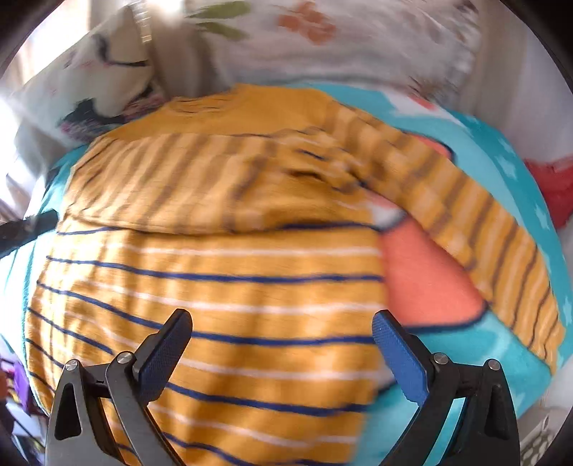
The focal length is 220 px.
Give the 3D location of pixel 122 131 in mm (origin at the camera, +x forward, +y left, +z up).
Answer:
(277, 287, 205)

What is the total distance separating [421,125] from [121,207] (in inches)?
15.34

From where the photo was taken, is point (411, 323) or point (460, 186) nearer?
point (411, 323)

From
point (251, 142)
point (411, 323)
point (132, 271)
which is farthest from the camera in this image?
point (251, 142)

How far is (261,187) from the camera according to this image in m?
0.172

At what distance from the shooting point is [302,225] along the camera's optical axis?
0.161 meters

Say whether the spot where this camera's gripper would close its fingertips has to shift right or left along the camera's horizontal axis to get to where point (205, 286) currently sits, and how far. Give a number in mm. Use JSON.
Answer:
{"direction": "left", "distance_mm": 56}

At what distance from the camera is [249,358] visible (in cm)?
12.2

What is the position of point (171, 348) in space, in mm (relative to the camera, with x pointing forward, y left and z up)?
(80, 49, -45)

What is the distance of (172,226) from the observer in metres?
0.163

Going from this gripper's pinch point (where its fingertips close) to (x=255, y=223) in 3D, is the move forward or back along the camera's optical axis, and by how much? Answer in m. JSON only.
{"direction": "forward", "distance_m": 0.025}

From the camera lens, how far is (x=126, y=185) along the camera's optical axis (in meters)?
0.197

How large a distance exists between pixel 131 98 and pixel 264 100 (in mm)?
263

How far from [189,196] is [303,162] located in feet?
0.342

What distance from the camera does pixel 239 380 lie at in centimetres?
11.5

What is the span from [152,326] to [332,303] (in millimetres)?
130

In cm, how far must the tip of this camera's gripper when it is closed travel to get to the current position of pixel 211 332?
5.2

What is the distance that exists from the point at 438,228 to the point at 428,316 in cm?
6.6

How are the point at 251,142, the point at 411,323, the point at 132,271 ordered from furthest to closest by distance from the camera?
the point at 251,142, the point at 132,271, the point at 411,323

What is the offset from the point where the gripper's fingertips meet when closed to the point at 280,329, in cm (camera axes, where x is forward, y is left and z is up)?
(0.1, 0.3, -1.6)

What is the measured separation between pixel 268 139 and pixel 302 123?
48mm

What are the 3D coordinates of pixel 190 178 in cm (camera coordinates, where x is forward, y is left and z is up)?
(18.8, 8.7, 6.3)

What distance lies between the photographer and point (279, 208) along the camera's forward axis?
0.155 metres

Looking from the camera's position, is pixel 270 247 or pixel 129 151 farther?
pixel 129 151

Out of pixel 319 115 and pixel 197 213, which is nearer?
pixel 197 213

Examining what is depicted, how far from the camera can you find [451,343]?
11.7cm

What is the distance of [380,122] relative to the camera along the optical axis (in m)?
0.223
